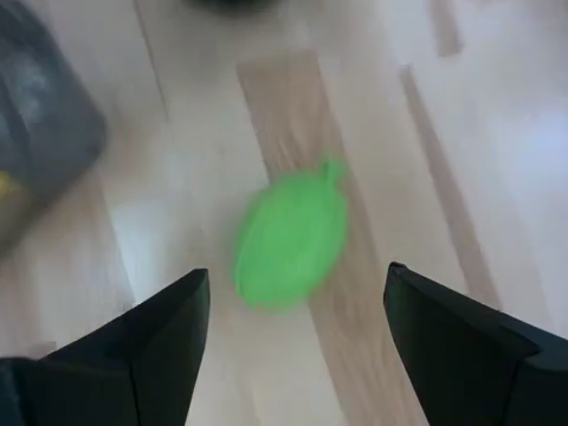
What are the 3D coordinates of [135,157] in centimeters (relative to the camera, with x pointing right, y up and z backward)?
(-7.9, 2.9, -20.0)

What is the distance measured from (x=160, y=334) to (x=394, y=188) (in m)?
0.176

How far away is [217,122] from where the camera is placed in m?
0.208

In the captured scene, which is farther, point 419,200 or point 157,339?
point 419,200

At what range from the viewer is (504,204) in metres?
0.227

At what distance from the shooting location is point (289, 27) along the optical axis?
0.714 feet

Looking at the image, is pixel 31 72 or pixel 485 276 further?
pixel 485 276

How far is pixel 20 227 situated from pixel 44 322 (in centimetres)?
5.0

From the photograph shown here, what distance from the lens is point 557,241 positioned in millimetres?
230

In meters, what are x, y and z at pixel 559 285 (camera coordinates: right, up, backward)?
(0.157, -0.042, -0.228)

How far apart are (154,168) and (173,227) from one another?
3.3 centimetres

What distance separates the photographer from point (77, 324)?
7.46 inches

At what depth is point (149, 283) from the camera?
0.644 ft

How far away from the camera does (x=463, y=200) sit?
22.4 centimetres

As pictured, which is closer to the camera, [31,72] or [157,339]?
[157,339]

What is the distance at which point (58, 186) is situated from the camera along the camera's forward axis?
0.590ft

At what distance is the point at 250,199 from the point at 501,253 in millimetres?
146

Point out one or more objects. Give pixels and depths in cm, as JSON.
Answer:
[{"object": "green fruit", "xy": [290, 234], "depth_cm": 16.1}]
